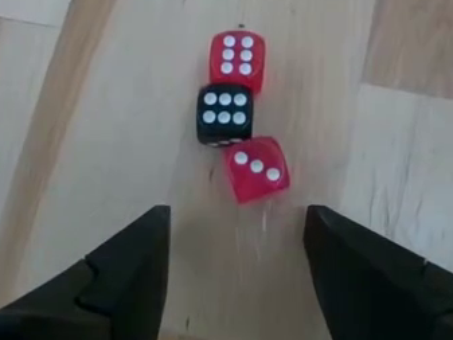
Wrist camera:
<question>Which vertical image direction gets the gripper out of the way of the red die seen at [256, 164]?</question>
<answer>Down</answer>
<question>Moving the red die toward the tiny dice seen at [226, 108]: up or down, as seen in the picture?</question>
<answer>Up</answer>
